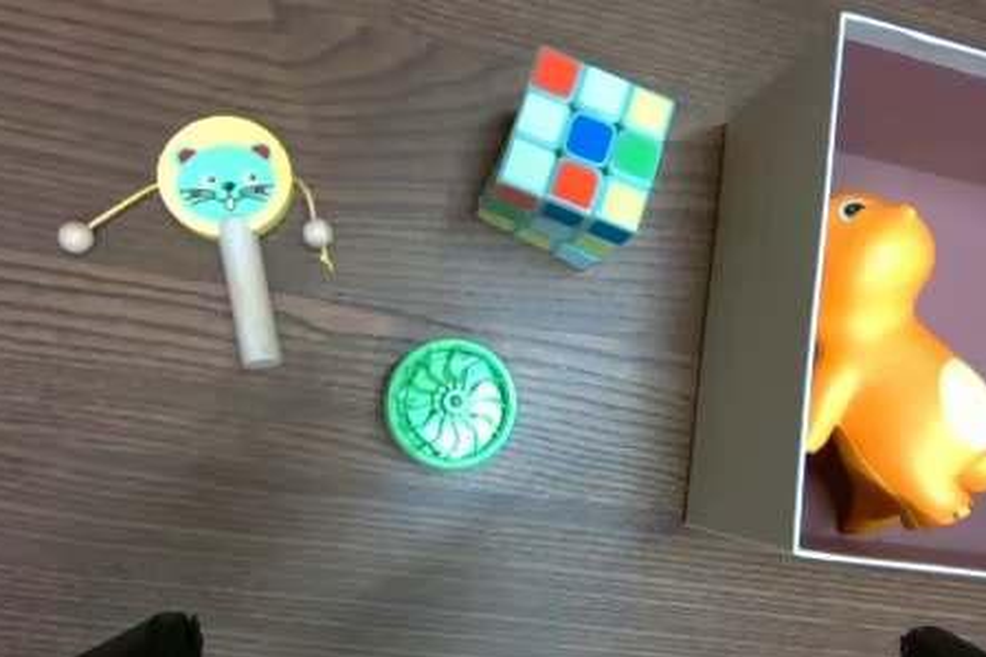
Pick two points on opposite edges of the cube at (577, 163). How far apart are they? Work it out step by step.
Actual size ~ 5.6 cm
Edges: (510, 137), (651, 192)
Apparent size = sqrt((651 - 510)**2 + (192 - 137)**2) = 151 px
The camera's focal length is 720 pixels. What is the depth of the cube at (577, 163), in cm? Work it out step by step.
Distance = focal length * actual size / apparent size = 720 * 5.6 / 151 = 26.7 cm
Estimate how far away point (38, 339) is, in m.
0.271
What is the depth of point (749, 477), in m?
0.263
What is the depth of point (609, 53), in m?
0.330
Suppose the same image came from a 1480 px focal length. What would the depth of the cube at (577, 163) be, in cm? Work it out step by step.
Distance = focal length * actual size / apparent size = 1480 * 5.6 / 151 = 54.9 cm
